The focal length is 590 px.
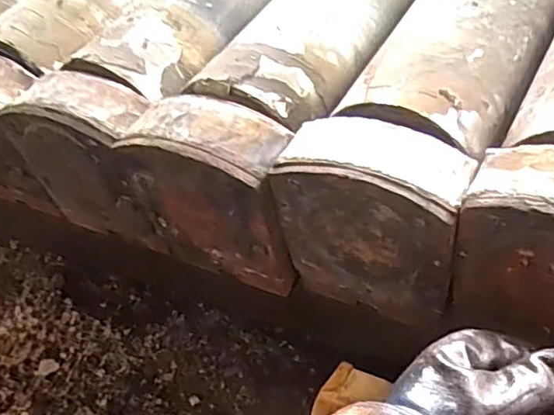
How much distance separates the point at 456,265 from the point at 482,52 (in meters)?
0.202

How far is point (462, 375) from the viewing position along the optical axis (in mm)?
328

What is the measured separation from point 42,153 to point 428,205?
0.452 meters

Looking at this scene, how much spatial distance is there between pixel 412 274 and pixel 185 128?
237 millimetres

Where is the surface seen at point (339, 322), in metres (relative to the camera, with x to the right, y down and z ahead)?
(0.104, 0.187, 0.939)

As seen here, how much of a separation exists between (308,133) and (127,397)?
613mm

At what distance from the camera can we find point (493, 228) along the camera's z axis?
1.374 feet

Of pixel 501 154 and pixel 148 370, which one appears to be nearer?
pixel 501 154

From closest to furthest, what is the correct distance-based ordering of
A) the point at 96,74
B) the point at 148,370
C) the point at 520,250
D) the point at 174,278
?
the point at 520,250 < the point at 96,74 < the point at 148,370 < the point at 174,278

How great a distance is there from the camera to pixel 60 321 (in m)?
1.066

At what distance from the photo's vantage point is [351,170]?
0.457 meters

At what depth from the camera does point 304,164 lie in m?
0.483

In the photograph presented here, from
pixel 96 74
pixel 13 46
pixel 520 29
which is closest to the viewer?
pixel 520 29

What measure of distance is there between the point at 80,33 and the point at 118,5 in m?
0.075

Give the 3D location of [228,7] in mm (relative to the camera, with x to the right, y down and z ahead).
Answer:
(-54, -236, 747)

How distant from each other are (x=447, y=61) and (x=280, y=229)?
21.0cm

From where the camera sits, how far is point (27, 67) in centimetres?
73.3

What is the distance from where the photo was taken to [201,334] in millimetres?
1000

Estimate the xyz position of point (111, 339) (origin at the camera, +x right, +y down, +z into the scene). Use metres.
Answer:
(-0.278, 0.228, 1.024)

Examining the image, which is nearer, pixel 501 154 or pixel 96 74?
pixel 501 154

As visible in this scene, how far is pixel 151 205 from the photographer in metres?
0.612

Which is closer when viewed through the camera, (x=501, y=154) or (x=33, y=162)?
(x=501, y=154)

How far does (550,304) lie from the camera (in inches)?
17.49
